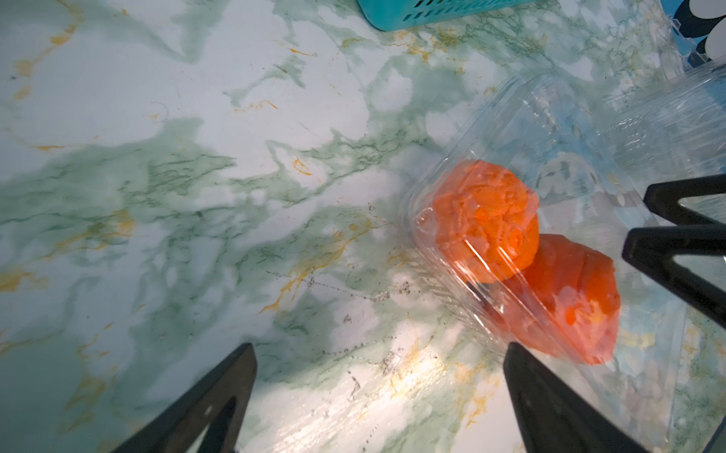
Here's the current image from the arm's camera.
Comparing pixel 314,379 and pixel 611,88, the smaller distance from the camera belongs to pixel 314,379.
Between pixel 312,381 and pixel 134,325, the greater distance from the camera belongs to pixel 312,381.
The distance from the camera to pixel 142,17 is 13 centimetres.
